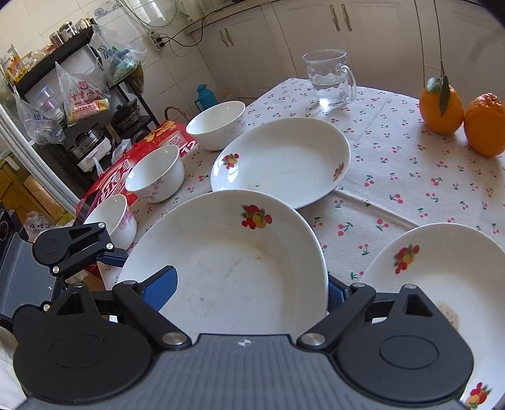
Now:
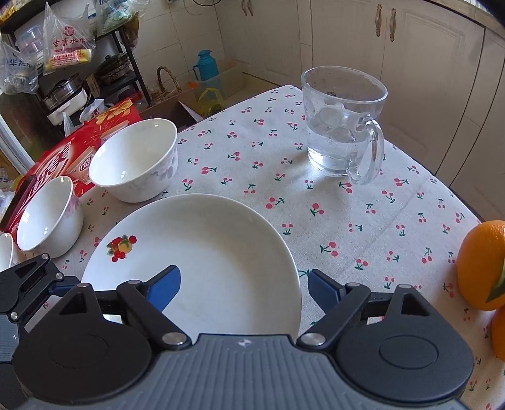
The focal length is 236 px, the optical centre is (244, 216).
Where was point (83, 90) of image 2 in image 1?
[105, 137]
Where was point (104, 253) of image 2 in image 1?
[220, 164]
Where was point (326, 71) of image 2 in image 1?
[312, 54]
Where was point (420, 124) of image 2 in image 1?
[395, 88]
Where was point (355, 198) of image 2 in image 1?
[352, 112]
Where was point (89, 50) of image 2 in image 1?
[106, 100]
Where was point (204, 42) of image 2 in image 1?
[197, 79]
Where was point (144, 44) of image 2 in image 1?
[146, 91]
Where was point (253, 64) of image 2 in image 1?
[246, 87]
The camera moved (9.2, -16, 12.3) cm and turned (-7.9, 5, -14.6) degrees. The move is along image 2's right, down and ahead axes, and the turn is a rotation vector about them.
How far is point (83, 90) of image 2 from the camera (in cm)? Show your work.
Same point in image 1: (105, 137)
Lens distortion: too large to triangulate
Estimated depth ~ 85.5 cm
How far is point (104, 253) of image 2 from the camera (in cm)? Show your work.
Same point in image 1: (220, 164)
Lens distortion: too large to triangulate
Estimated depth ~ 18.5 cm
